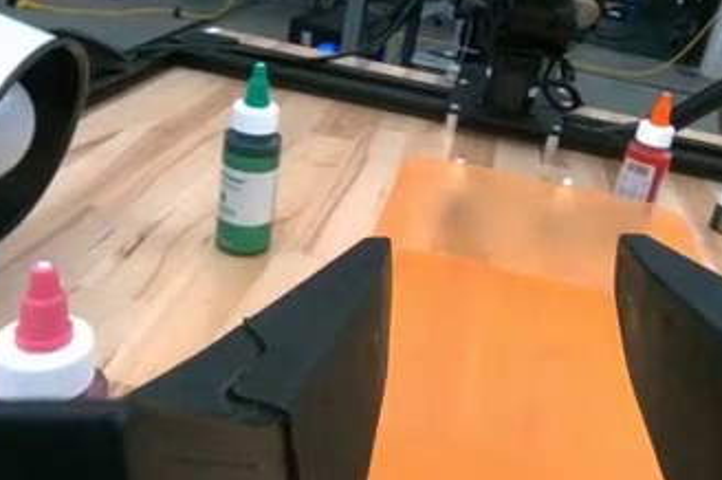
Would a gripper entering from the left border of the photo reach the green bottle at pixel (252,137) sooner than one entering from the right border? Yes.
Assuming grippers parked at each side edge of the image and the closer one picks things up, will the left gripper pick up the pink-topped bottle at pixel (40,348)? Yes.
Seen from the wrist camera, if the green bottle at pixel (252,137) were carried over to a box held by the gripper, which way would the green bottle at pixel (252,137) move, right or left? Right.
